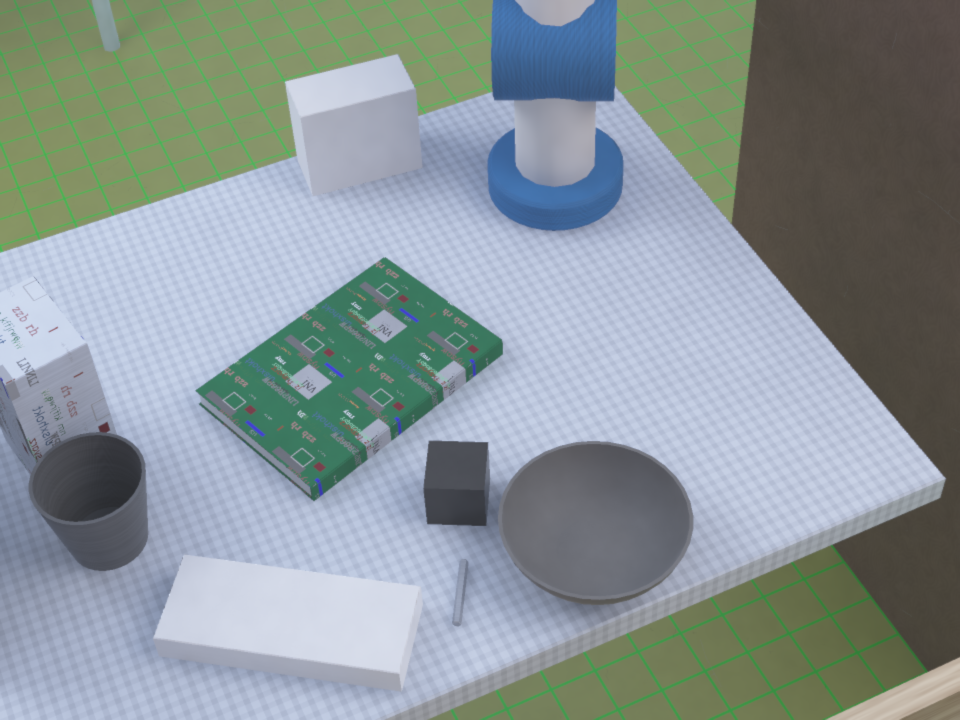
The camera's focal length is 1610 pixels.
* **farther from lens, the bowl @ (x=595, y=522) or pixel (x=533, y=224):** Pixel (x=533, y=224)
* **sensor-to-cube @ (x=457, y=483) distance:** 1.26 m
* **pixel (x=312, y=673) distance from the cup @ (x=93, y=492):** 0.25 m
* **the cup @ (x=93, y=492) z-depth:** 1.30 m
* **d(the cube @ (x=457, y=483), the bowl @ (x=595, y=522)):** 0.12 m
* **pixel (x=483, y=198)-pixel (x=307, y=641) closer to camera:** Pixel (x=307, y=641)
